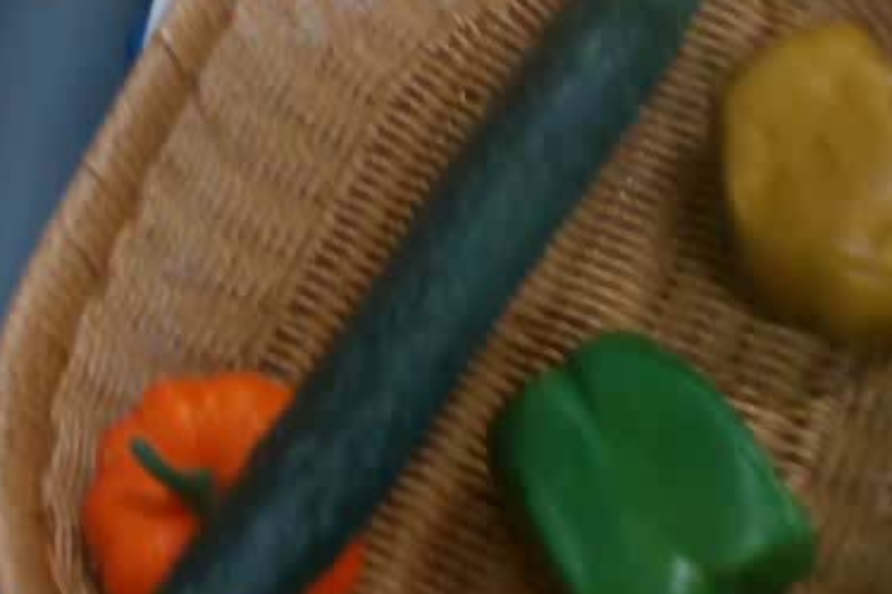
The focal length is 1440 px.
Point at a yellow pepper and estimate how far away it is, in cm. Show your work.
Location: (840, 223)
Edges: (787, 38), (873, 341)
Size in the image = √((873 - 787)² + (341 - 38)²) = 315 px
Real size ≈ 8.7 cm
Distance = focal length · real size / size in the image = 1440 · 8.7 / 315 = 39.8 cm
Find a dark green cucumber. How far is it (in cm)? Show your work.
Location: (316, 480)
Edges: (343, 331), (444, 402)
Size in the image = √((444 - 343)² + (402 - 331)²) = 123 px
Real size ≈ 3.3 cm
Distance = focal length · real size / size in the image = 1440 · 3.3 / 123 = 38.6 cm
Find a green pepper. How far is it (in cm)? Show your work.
Location: (676, 540)
Edges: (554, 569), (754, 439)
Size in the image = √((754 - 554)² + (569 - 439)²) = 239 px
Real size ≈ 5.8 cm
Distance = focal length · real size / size in the image = 1440 · 5.8 / 239 = 34.9 cm
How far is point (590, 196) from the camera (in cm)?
45.3
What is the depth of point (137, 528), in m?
0.390
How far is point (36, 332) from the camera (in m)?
0.409
